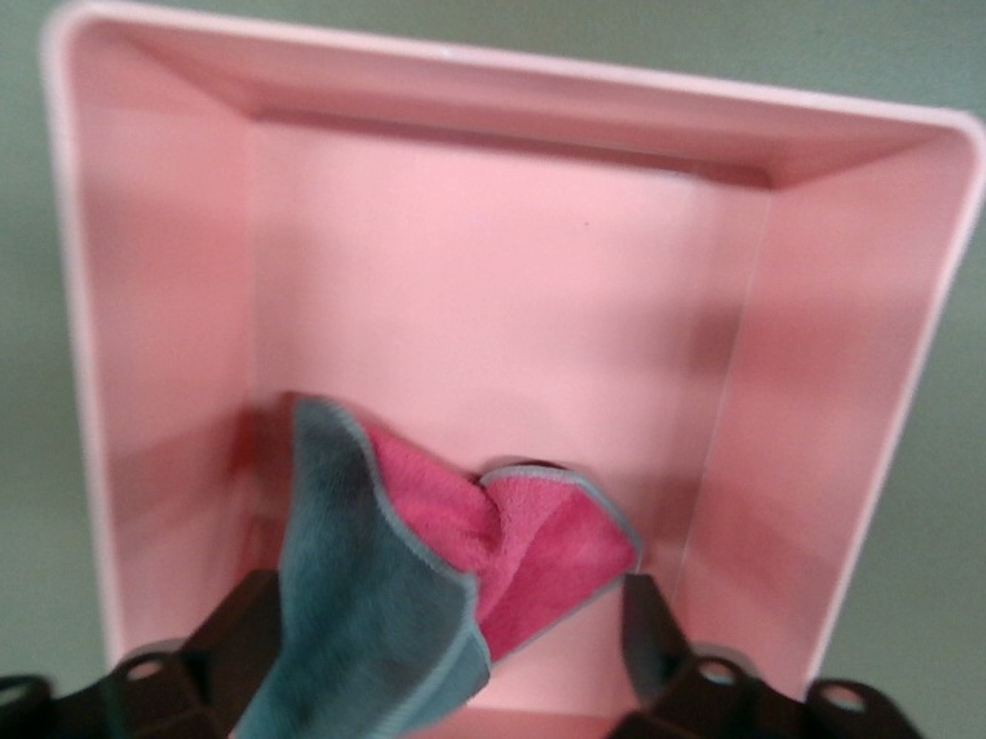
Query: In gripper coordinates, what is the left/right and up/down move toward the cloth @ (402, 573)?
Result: left 2.9 centimeters and down 3.9 centimeters
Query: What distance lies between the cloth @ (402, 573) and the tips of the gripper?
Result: approx 10.4 centimeters
